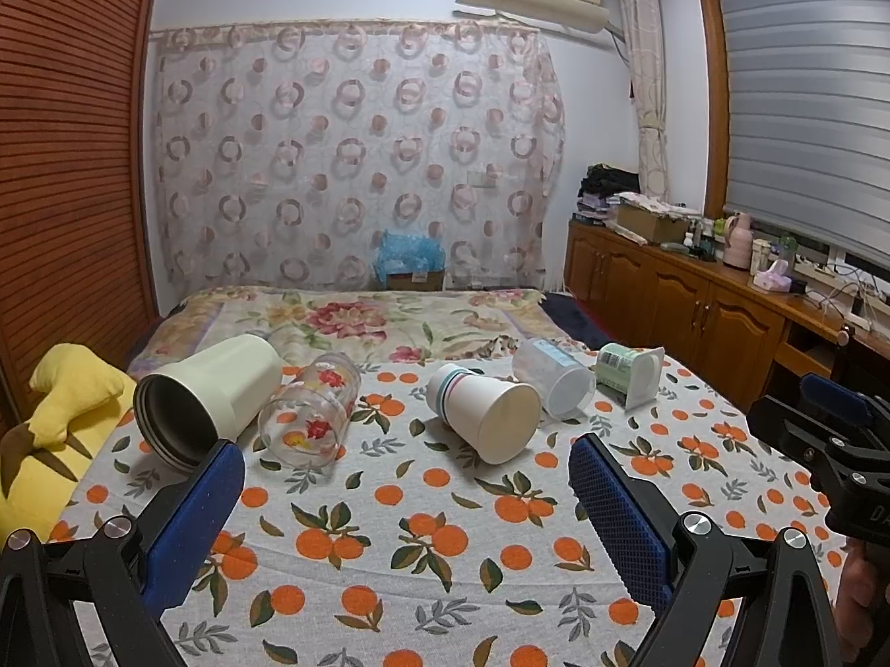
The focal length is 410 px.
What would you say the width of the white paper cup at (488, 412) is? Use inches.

2.3 inches

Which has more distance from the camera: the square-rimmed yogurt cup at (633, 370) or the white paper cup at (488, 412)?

The square-rimmed yogurt cup

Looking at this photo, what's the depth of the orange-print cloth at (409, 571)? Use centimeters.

22.1 centimeters

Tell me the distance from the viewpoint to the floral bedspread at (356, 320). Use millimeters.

1327 millimeters

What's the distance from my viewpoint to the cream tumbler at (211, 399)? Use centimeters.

26.5 centimeters

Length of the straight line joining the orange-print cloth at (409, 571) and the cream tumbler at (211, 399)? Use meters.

0.180 meters

